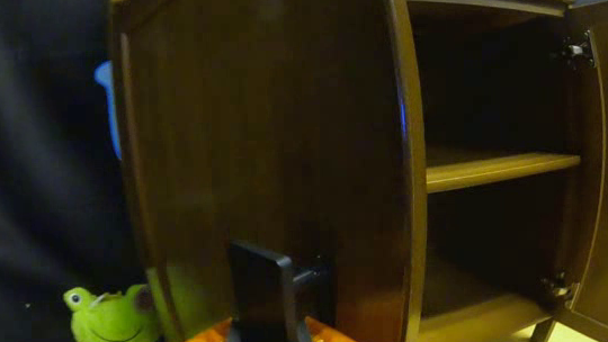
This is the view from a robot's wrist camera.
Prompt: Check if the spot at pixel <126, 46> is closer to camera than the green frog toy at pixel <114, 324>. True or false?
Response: true

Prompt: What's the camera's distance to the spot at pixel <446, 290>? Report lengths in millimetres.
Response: 607 mm

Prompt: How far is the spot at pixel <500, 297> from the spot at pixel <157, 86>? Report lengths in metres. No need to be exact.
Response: 0.64 m

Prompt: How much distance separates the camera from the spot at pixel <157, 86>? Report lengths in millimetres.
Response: 259 mm

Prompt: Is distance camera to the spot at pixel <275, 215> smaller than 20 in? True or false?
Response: true

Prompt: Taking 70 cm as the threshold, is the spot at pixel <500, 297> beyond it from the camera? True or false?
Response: false

